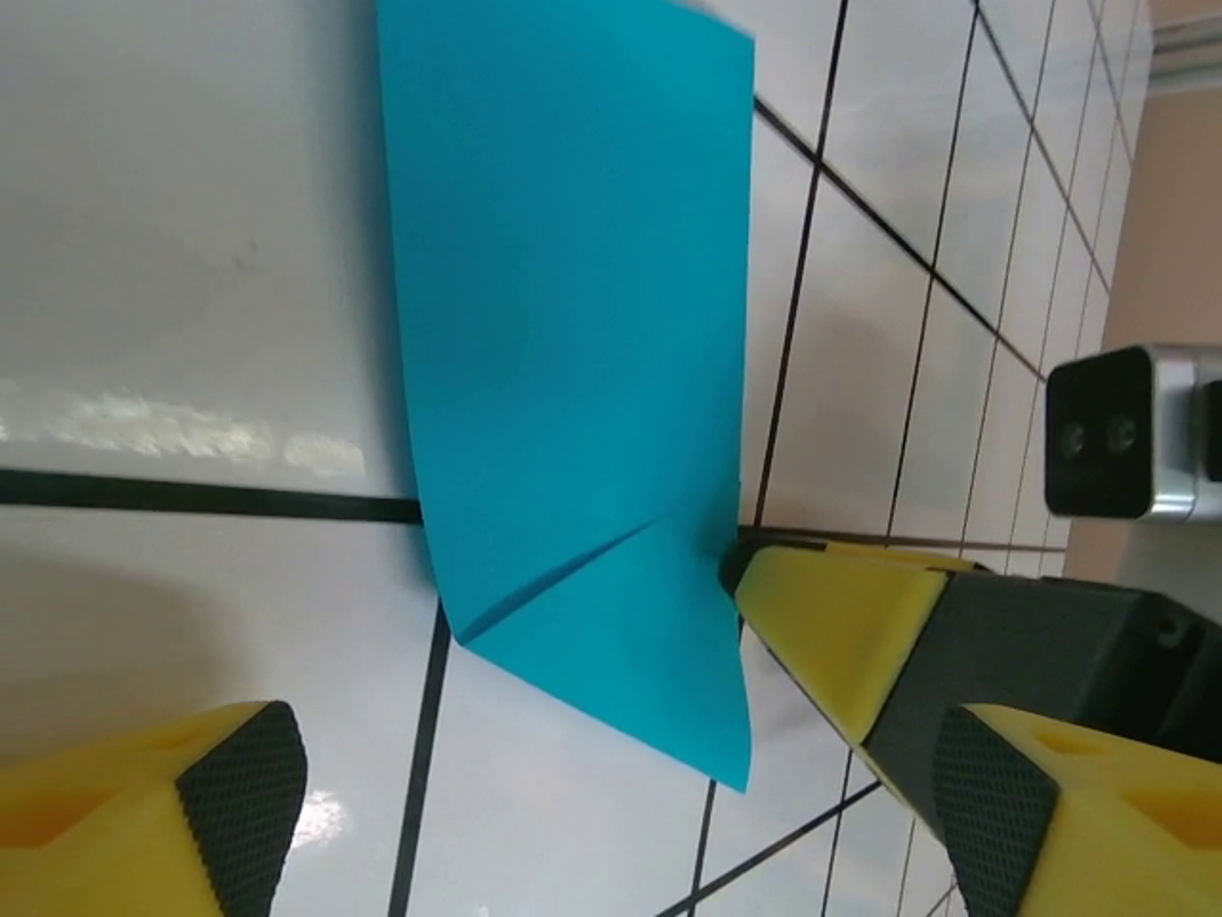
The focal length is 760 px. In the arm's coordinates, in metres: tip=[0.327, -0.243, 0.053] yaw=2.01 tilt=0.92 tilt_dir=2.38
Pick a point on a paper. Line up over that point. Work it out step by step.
Paper: at (573, 344)
Going straight down, the gripper lands at: (408, 648)
Offset right in the picture ≈ 0.036 m
Offset up in the picture ≈ 0.047 m
Picture right, in the arm's axes = (cos(yaw), sin(yaw)) = (cos(2.01), sin(2.01)) = (-0.425, 0.905)
Picture up, in the arm's axes = (-sin(yaw), cos(yaw)) = (-0.905, -0.425)
Move = offset right × picture right + offset up × picture up = 0.036 × (-0.425, 0.905) + 0.047 × (-0.905, -0.425) = (-0.058, 0.013) m
Goal = tip + move = (0.327, -0.243) + (-0.058, 0.013) = (0.269, -0.230) m
Length of the move = √((-0.058)² + 0.013²) = 0.059 m
Already lined up (within 0.02 m)? 0.059 ≥ 0.02, so no
